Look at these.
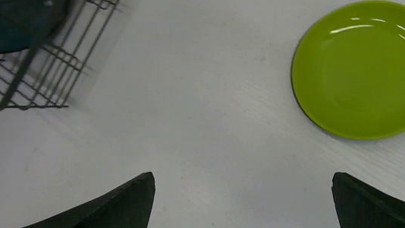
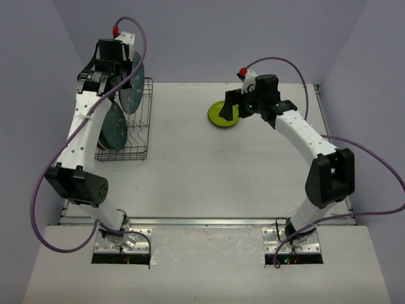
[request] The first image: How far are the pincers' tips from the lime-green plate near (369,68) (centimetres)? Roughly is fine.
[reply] 24 centimeters.
